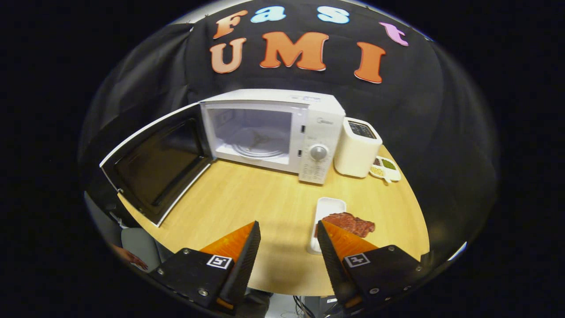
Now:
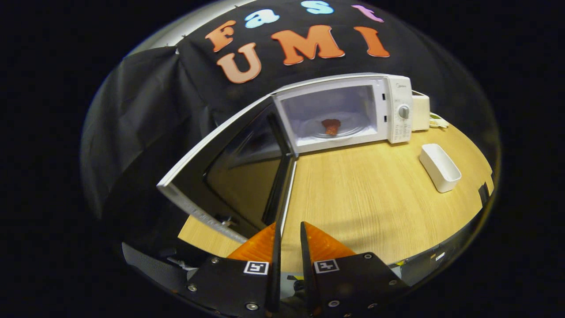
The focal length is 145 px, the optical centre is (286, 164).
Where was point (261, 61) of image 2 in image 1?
[243, 57]
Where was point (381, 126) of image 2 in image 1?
[293, 159]
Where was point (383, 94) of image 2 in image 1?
[303, 126]
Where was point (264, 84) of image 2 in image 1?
[240, 79]
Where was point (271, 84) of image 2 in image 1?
[246, 81]
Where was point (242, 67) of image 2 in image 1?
[226, 59]
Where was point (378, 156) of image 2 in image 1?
[276, 186]
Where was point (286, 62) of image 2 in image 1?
[262, 63]
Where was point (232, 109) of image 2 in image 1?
[205, 95]
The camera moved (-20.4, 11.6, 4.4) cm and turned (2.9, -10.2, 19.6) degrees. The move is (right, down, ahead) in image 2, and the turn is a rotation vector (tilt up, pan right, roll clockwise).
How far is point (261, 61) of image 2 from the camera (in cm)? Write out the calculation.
In image 1: (243, 57)
Lens distortion: too large to triangulate
Estimated depth ~ 60.6 cm
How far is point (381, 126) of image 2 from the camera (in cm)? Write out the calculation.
In image 1: (293, 159)
Lens distortion: too large to triangulate
Estimated depth ~ 36.8 cm
